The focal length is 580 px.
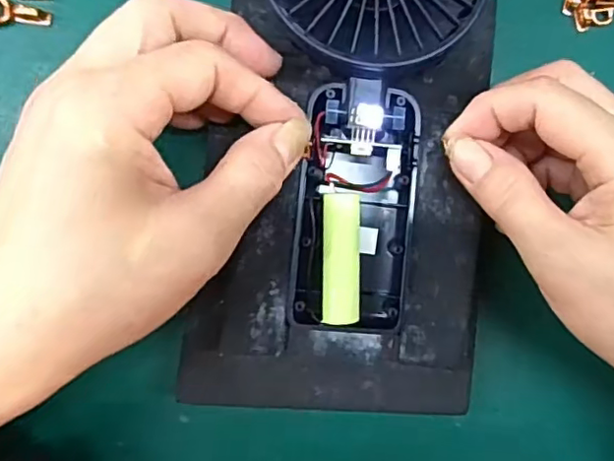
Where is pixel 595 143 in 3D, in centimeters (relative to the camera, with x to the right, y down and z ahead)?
(9.7, -2.9, 18.0)

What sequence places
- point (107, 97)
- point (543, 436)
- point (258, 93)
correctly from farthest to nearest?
point (543, 436) → point (258, 93) → point (107, 97)

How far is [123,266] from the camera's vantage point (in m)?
0.182

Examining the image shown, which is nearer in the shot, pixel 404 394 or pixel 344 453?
pixel 404 394

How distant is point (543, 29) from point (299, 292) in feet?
0.556

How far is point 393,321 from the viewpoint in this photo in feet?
0.749

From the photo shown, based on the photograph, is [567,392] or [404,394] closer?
[404,394]

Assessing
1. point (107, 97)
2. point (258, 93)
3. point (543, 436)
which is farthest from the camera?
point (543, 436)

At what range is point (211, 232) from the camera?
19.0cm

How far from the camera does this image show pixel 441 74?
253 millimetres

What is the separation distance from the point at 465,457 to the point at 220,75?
0.198 meters

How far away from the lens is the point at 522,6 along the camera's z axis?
0.258m

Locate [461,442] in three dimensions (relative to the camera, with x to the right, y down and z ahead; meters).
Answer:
(0.073, 0.098, 0.267)

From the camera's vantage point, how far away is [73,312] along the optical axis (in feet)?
0.592

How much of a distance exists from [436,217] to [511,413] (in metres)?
0.108

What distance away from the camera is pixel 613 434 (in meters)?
0.263

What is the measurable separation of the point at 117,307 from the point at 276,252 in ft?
0.220

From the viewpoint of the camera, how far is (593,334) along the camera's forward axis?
18.9 centimetres

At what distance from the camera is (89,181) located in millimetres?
177

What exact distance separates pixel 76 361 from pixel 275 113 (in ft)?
0.327

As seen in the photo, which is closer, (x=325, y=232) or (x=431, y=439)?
(x=325, y=232)

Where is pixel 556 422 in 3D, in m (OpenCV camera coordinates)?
(0.120, 0.092, 0.267)

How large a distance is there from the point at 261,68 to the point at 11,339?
119 millimetres
